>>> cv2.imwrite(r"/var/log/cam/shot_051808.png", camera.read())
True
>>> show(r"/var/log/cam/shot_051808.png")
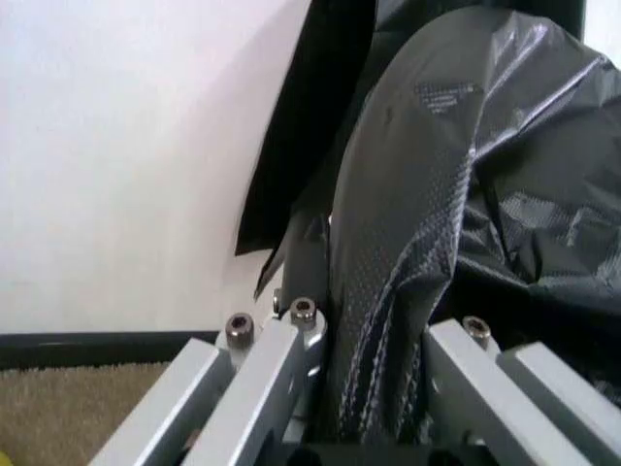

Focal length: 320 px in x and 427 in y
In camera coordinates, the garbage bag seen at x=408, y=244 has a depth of nine centimetres.
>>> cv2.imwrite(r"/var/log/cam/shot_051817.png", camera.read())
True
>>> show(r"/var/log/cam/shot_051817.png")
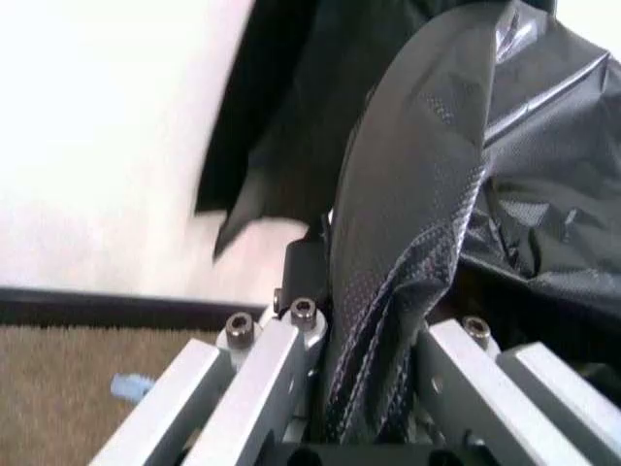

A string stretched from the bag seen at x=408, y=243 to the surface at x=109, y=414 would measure forty-four centimetres.
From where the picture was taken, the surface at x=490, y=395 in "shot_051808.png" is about six centimetres away.
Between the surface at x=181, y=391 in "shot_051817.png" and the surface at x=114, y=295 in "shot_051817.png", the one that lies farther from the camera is the surface at x=114, y=295 in "shot_051817.png".
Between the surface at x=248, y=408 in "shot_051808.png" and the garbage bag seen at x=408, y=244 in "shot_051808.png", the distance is five centimetres.
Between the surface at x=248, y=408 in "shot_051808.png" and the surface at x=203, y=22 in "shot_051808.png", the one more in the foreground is the surface at x=248, y=408 in "shot_051808.png".
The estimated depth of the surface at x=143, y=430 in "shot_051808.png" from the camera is six centimetres.
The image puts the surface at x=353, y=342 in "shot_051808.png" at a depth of nine centimetres.
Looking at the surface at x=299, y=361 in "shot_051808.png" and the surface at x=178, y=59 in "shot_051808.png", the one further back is the surface at x=178, y=59 in "shot_051808.png".
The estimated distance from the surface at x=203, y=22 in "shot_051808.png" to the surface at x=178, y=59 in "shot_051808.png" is three centimetres.
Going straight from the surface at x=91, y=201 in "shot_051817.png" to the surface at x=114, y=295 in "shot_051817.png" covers thirteen centimetres.
